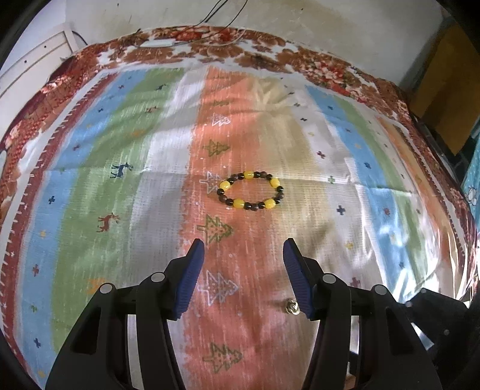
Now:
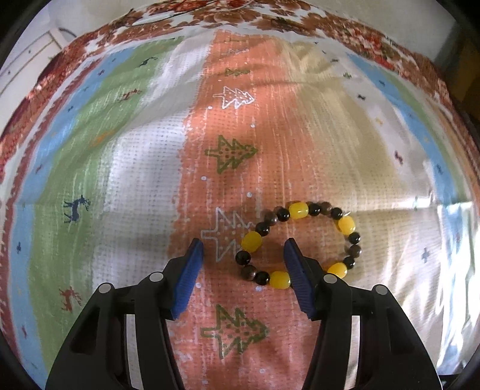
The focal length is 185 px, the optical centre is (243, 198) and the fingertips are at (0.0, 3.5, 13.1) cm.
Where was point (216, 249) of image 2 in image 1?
[207, 188]
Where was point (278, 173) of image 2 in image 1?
[239, 158]
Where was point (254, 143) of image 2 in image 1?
[228, 144]
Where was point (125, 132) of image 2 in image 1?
[157, 131]
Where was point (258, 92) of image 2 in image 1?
[232, 117]
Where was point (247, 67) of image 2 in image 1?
[227, 100]
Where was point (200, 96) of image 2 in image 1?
[199, 117]
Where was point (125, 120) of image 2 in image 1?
[152, 125]
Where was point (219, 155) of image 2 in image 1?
[209, 149]
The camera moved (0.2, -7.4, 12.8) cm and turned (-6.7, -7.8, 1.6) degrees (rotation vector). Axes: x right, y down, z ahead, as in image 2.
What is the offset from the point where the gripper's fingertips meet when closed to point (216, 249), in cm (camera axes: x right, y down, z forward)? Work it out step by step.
Same point in image 1: (207, 188)
Lens distortion: small
Corrected for the turn = (207, 188) rotated by (6.7, 7.8, -1.6) degrees = (232, 167)
Disparity in y = 167 - 249 = -82 px
Pixels from centre = 167 - 198 = -31 px
Depth = (focal length * move down - pixels from centre * move ahead) / disparity = (185 * (-7.4) - (-31) * 12.8) / (-82) = (-1369 - (-396.8)) / (-82) = -972.2 / (-82) = 11.9 cm
Right of the camera = (x - centre x) * depth / focal length = (216 - 243) * 11.9 / 185 = -1.7 cm
Down from the camera = (y - centre y) * depth / focal length = (249 - 198) * 11.9 / 185 = 3.3 cm
Offset = (right, down, depth) - fingertips = (-1.7, 3.3, 11.9) - (0.0, 3.5, 13.1) = (-1.7, -0.2, -1.2) cm
Between the fingers? yes
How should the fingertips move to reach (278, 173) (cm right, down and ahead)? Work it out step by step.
Same point in image 1: (239, 158)
Lens distortion: small
Corrected for the turn = (239, 158) rotated by (6.7, 7.8, -1.6) degrees = (263, 134)
Disparity in y = 134 - 173 = -39 px
Pixels from centre = 134 - 198 = -64 px
Depth = (focal length * move down - pixels from centre * move ahead) / disparity = (185 * (-7.4) - (-64) * 12.8) / (-39) = (-1369 - (-819.2)) / (-39) = -549.8 / (-39) = 14.1 cm
Right of the camera = (x - centre x) * depth / focal length = (278 - 243) * 14.1 / 185 = 2.7 cm
Down from the camera = (y - centre y) * depth / focal length = (173 - 198) * 14.1 / 185 = -1.9 cm
Offset = (right, down, depth) - fingertips = (2.7, -1.9, 14.1) - (0.0, 3.5, 13.1) = (2.7, -5.4, 1.0) cm
Between the fingers? no
